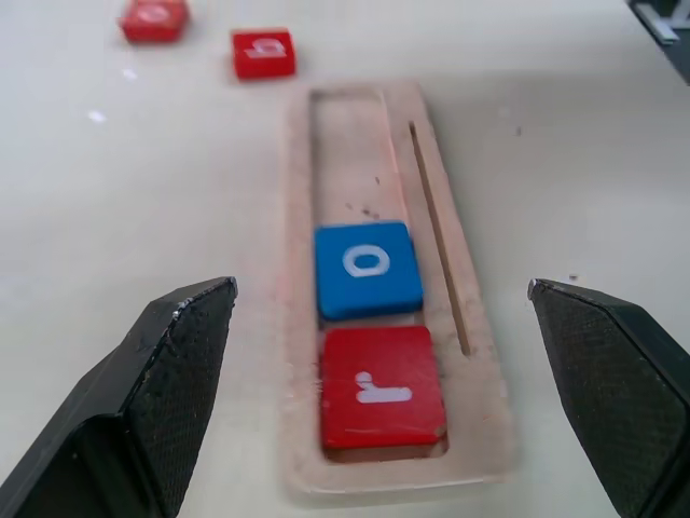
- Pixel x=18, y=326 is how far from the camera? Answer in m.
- About 0.126 metres.
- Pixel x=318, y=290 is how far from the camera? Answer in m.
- About 0.128 metres.
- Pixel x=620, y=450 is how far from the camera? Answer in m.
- About 0.070 metres.
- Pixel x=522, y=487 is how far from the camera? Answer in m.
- About 0.105 metres.
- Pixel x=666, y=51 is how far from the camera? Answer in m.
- About 0.239 metres.
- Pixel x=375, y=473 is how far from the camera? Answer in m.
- About 0.105 metres.
